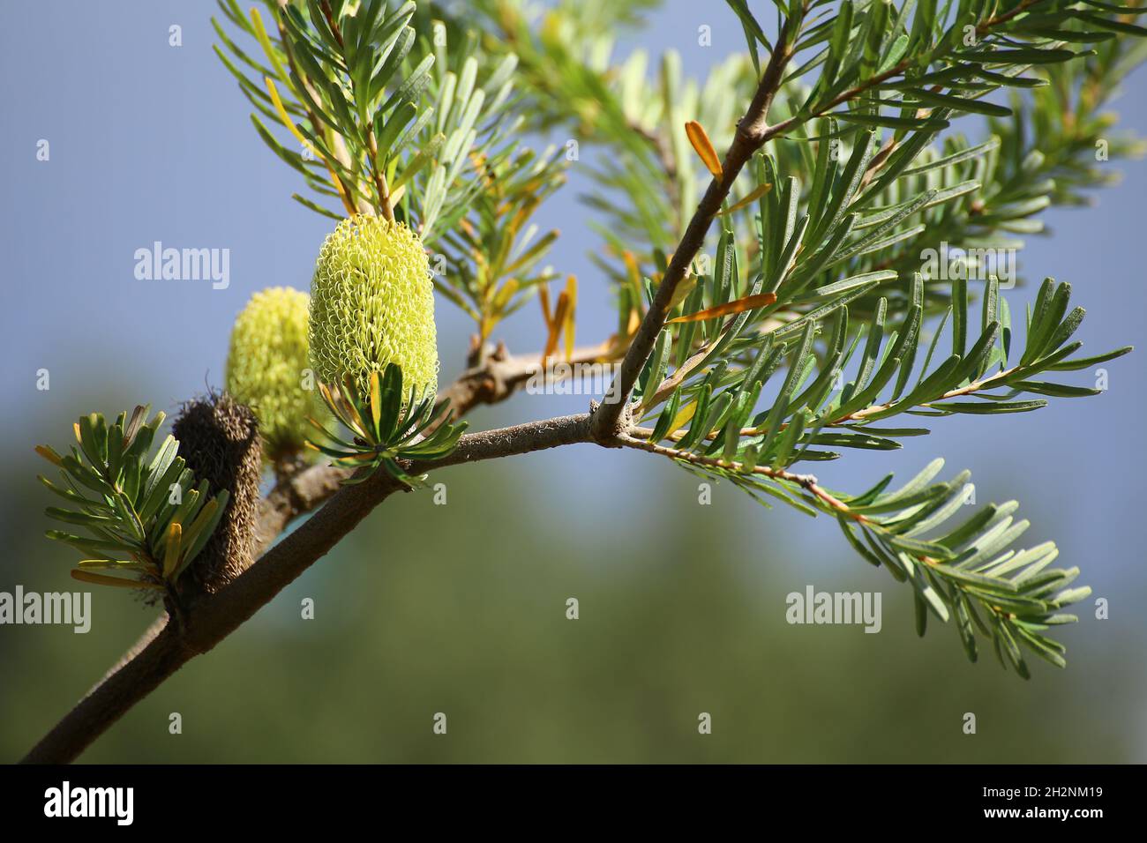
Say how far the small green flower cone near <374, 305> is from the brown branch near <271, 583>. Give it in inches. Leave out the unit. 3.9
Say how far the spot at <247, 458> is from the dried black flower cone near <232, 470>. Give it in inches. Leave out the unit. 0.3
Say how far the spot at <478, 229> is from the spot at <1048, 3>. Give it in inches. Leave out the unit. 13.3
Give me the range from the camera to the dried black flower cone near <232, 470>. Give it in inches. Leave out the unit. 20.9
What's the range from the camera to the brown branch near <271, 583>? Give it in inches. Leave out the unit. 19.2
